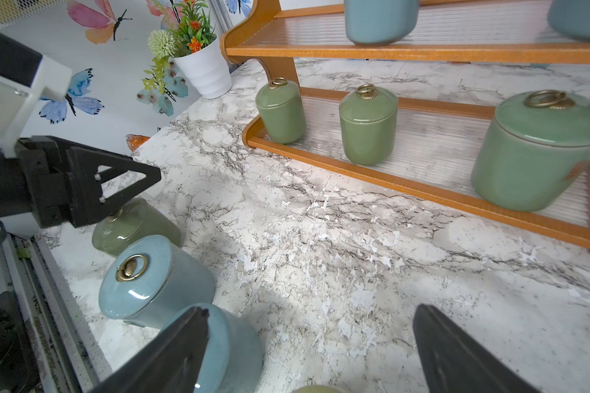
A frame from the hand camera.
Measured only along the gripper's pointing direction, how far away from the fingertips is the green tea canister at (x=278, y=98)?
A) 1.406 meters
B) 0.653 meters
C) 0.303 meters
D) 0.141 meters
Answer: C)
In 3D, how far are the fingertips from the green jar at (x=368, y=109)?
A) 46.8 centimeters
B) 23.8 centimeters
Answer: B)
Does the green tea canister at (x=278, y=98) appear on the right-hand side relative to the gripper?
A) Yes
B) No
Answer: B)
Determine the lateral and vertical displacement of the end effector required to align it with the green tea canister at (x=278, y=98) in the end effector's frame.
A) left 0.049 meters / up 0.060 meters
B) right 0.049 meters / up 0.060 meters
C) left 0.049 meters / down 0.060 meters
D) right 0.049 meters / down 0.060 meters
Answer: A)
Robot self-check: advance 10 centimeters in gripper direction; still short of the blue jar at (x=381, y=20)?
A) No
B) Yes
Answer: B)
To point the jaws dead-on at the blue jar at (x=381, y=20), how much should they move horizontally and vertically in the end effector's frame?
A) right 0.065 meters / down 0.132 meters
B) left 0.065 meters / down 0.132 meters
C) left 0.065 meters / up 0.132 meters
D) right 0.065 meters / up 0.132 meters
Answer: D)
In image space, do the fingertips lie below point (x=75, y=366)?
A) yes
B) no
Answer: B)
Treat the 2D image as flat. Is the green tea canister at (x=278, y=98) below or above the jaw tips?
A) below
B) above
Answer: B)
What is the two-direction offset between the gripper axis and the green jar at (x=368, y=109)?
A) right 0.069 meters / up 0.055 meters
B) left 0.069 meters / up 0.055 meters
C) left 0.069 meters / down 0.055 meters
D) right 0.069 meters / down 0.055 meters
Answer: A)
